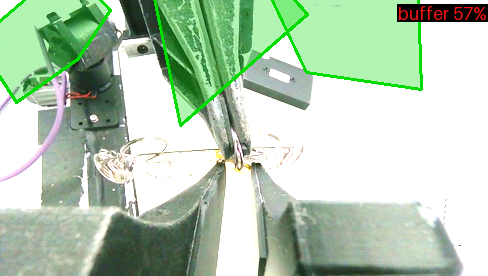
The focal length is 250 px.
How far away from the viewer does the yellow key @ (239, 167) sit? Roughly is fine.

Approximately 5 inches

